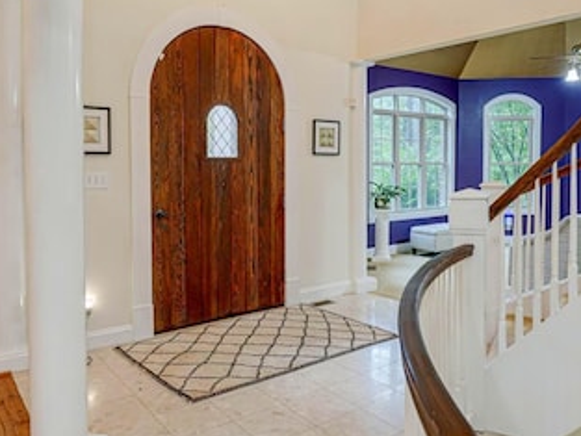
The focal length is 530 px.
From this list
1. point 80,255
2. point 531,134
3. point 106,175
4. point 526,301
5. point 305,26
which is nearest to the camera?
point 80,255

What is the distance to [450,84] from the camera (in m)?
7.80

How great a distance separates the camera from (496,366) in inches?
105

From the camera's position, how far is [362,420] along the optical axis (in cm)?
274

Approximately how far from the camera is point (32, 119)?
2.04m

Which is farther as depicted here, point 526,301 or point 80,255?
point 526,301

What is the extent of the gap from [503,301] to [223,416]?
60.1 inches

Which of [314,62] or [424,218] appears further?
[424,218]

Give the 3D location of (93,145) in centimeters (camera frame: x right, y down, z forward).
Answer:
(-134, -51, 370)

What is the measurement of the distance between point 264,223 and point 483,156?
4698 mm

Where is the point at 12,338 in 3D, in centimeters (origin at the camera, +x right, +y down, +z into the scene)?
(-173, 74, 349)

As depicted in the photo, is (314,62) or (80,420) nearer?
(80,420)

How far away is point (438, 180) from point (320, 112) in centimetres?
384

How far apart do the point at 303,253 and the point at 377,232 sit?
2489mm

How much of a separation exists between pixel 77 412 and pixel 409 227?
6.18 metres

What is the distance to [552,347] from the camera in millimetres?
2437

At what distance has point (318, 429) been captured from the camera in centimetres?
264

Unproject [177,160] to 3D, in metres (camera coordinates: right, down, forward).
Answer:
(-0.85, -0.45, 4.08)

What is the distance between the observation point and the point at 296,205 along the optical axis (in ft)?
15.6

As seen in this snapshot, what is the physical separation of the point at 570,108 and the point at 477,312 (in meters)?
6.08

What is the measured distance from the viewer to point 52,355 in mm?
2145

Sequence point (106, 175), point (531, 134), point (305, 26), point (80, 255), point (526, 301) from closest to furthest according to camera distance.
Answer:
point (80, 255)
point (526, 301)
point (106, 175)
point (305, 26)
point (531, 134)

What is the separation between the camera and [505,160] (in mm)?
7915
